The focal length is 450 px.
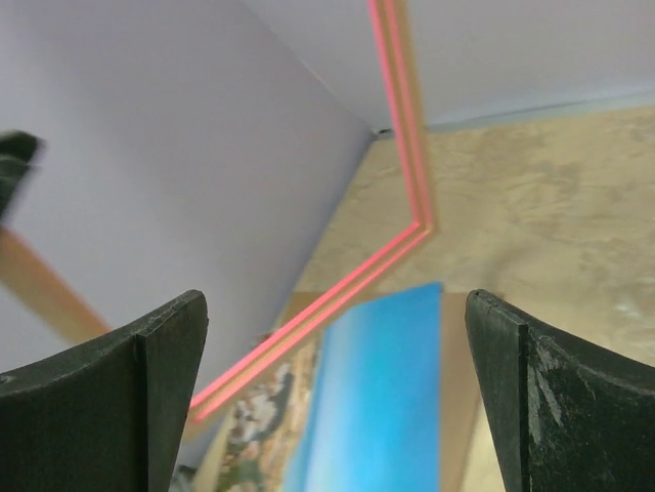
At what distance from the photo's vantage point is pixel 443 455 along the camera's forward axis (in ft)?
1.465

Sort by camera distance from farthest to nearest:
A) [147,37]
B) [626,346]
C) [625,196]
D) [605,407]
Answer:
[147,37] → [625,196] → [626,346] → [605,407]

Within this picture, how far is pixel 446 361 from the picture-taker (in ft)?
1.643

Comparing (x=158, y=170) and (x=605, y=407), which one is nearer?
(x=605, y=407)

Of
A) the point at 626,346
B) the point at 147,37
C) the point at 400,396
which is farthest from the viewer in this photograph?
the point at 147,37

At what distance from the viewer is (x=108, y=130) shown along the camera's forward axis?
666 millimetres

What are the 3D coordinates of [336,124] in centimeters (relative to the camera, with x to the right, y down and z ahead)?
(1.8, -23.8, 87.9)

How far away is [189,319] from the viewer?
13.2 centimetres

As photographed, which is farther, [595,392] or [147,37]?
[147,37]

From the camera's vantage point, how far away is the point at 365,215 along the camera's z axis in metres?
0.769

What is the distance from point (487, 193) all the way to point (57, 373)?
0.581 m

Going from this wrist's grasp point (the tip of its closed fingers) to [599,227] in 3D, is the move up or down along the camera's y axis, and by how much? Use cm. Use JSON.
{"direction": "up", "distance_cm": 3.8}

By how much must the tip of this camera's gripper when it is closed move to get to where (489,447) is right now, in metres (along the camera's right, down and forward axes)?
(0.154, 0.177, 0.270)

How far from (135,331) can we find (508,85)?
64.0cm

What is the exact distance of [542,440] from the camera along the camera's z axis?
0.301 ft

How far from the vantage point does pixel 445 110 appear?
0.732m

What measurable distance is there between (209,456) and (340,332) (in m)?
0.322

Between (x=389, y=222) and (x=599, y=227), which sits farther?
(x=389, y=222)

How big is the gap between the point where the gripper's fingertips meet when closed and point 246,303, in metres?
0.685

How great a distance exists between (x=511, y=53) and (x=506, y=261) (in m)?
0.273

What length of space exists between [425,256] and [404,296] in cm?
6.3

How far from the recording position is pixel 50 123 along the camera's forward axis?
0.626 metres

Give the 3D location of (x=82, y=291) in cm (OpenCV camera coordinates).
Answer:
(-36.4, 6.8, 66.7)

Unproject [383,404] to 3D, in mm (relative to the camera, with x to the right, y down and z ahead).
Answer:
(68, 192, 535)

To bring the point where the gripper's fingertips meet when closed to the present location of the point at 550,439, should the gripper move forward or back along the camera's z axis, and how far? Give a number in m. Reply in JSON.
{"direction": "back", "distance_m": 0.061}

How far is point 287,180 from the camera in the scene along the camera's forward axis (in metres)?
0.834

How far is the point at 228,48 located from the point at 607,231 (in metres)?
0.630
